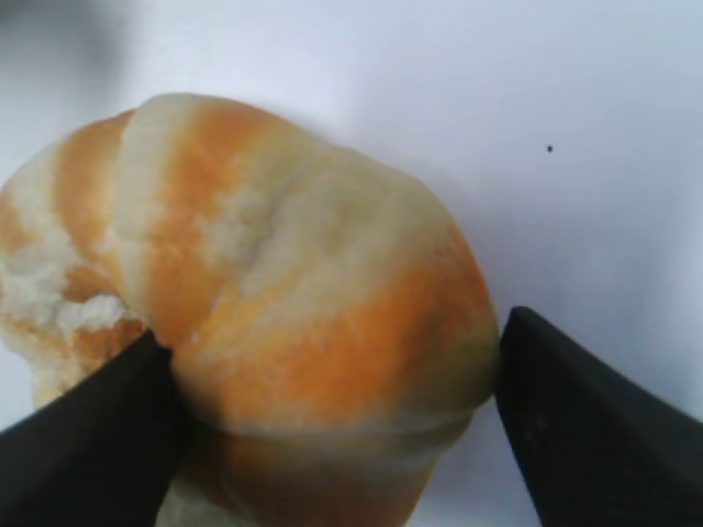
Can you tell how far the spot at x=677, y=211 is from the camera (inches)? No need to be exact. 5 in or so.
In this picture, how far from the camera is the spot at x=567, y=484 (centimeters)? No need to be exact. I'd say 9 cm.
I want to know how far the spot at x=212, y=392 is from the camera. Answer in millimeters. Looks like 87 mm.
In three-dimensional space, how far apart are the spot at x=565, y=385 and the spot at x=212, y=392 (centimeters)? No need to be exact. About 6 cm.
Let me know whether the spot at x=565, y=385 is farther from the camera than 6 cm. Yes
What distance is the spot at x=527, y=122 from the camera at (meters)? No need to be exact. It's 0.13 m away.
